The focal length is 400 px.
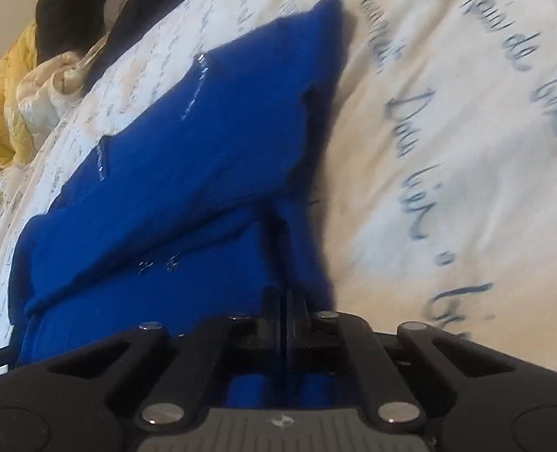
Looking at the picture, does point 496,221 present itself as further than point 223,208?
No

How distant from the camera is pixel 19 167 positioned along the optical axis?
2.526ft

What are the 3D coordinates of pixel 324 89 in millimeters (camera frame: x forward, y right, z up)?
(204, 24, 73)

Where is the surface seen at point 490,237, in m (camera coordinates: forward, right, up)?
(0.123, 0.072, -0.005)

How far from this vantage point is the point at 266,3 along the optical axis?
0.337m

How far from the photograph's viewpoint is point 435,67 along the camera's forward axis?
6.70 inches

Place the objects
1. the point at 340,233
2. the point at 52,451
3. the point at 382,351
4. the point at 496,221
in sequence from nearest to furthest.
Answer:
the point at 52,451, the point at 382,351, the point at 496,221, the point at 340,233

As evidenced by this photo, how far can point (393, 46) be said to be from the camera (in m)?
0.195

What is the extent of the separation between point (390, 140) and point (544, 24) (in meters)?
0.096

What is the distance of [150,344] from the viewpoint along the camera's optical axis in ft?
0.265

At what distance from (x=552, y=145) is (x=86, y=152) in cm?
52.8

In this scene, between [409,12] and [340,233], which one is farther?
[409,12]

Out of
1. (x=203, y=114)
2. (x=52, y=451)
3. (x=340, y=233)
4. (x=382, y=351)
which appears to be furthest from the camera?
(x=203, y=114)

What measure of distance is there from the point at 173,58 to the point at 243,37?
0.167 metres

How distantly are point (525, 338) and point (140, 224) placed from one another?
8.62 inches

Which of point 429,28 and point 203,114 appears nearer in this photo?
point 429,28

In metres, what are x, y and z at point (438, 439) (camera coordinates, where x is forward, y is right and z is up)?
(0.052, 0.024, -0.033)

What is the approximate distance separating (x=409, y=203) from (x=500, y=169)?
3.9 cm

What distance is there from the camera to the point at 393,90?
7.16 inches

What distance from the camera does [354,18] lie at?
229 millimetres

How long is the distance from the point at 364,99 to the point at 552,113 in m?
0.096

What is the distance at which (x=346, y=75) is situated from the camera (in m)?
0.210

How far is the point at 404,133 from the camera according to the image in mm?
167
